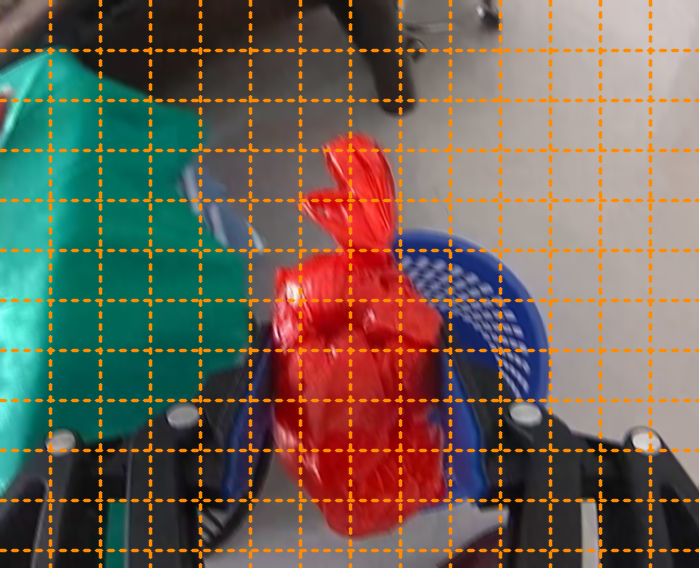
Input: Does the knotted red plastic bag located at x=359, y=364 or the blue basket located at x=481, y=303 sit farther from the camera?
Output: blue basket
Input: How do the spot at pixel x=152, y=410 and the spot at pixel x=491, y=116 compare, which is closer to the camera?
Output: spot at pixel x=152, y=410
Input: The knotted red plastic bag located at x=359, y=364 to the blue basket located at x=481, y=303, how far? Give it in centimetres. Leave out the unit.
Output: 35.5
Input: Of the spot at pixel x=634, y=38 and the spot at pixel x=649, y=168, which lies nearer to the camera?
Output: spot at pixel x=649, y=168
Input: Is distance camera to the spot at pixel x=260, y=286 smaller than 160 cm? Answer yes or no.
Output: Yes
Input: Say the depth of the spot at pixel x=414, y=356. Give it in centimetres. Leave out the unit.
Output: 10.1
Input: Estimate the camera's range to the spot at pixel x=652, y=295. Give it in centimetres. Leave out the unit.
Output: 53.7
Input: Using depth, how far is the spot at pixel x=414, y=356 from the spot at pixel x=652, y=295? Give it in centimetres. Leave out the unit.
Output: 63.2
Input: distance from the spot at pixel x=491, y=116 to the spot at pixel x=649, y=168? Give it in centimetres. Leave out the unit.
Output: 32.4
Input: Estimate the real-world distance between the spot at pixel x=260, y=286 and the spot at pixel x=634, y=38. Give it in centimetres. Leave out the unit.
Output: 102.8
